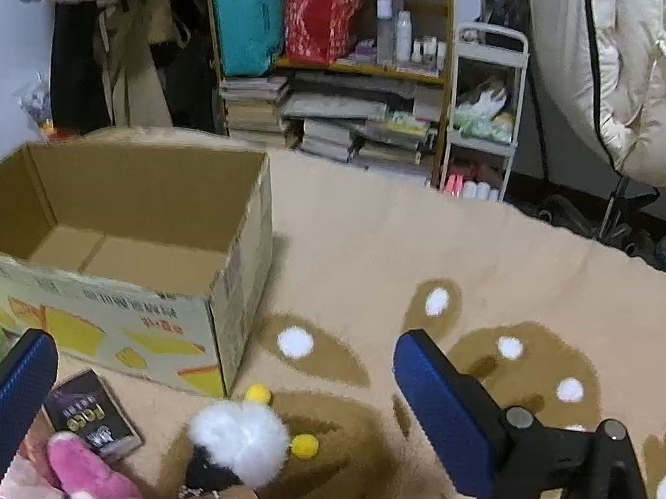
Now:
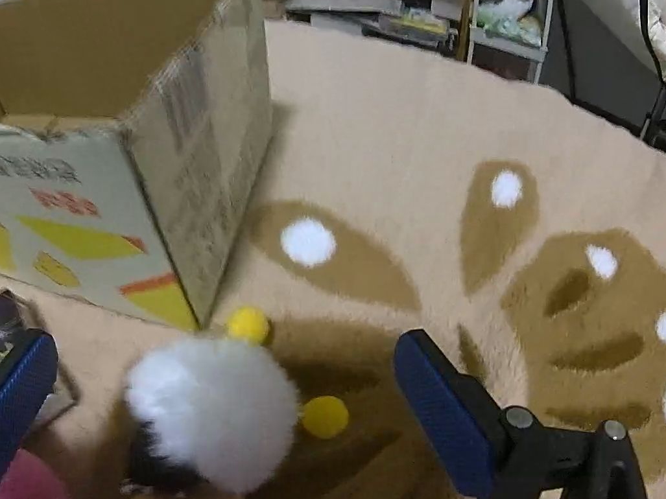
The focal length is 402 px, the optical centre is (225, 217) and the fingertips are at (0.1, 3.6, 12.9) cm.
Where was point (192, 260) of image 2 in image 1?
[227, 356]
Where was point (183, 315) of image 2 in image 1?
[218, 388]
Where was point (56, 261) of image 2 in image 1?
[136, 353]
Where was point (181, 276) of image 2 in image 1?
[222, 366]
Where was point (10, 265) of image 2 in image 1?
[91, 352]
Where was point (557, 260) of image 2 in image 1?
[470, 349]
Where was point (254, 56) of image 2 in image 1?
[264, 219]
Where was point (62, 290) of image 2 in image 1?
[130, 370]
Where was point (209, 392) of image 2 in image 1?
[241, 429]
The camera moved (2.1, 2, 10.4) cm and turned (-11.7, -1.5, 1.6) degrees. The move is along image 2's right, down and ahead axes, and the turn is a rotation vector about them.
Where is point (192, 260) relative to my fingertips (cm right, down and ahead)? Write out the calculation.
Same point in image 1: (227, 356)
Lens distortion: small
With the camera's turn undone = (227, 356) rotated by (11.7, 1.5, -1.6) degrees = (240, 269)
Parallax in x = 240 - 192 = 48 px
Pixels from centre = 240 - 225 = 15 px
Depth = (focal length × move right - pixels from centre × move ahead) / parallax = (402 × 2.1 - 15 × 10.4) / 48 = (844.2 - 156) / 48 = 688.2 / 48 = 14.3 cm
Right of the camera = (x - centre x) × depth / focal length = (192 - 225) × 14.3 / 402 = -1.2 cm
Down from the camera = (y - centre y) × depth / focal length = (260 - 217) × 14.3 / 402 = 1.5 cm
Offset = (right, down, depth) - fingertips = (-1.2, 1.5, 14.3) - (0.1, 3.6, 12.9) = (-1.3, -2.1, 1.4) cm
Between the fingers? no
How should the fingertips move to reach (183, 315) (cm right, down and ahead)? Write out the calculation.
Same point in image 1: (218, 388)
Lens distortion: small
With the camera's turn undone = (218, 388) rotated by (11.7, 1.5, -1.6) degrees = (232, 298)
Parallax in x = 232 - 183 = 49 px
Pixels from centre = 232 - 225 = 7 px
Depth = (focal length × move right - pixels from centre × move ahead) / parallax = (402 × 2.1 - 7 × 10.4) / 49 = (844.2 - 72.8) / 49 = 771.4 / 49 = 15.7 cm
Right of the camera = (x - centre x) × depth / focal length = (183 - 225) × 15.7 / 402 = -1.6 cm
Down from the camera = (y - centre y) × depth / focal length = (315 - 217) × 15.7 / 402 = 3.8 cm
Offset = (right, down, depth) - fingertips = (-1.6, 3.8, 15.7) - (0.1, 3.6, 12.9) = (-1.7, 0.2, 2.8) cm
Between the fingers? no
